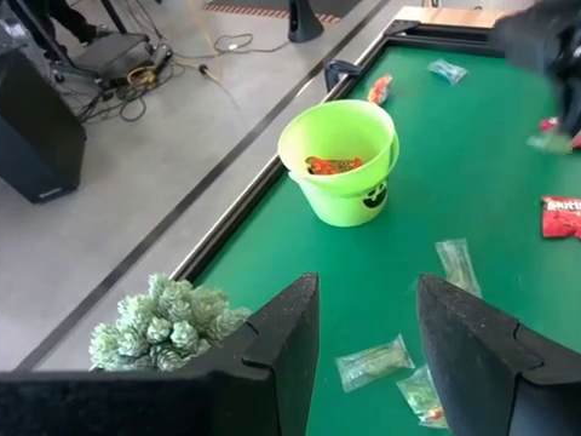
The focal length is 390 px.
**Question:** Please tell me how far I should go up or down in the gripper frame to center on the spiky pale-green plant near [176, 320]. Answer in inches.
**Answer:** down: 6

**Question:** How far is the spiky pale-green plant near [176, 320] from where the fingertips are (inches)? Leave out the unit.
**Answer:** 11

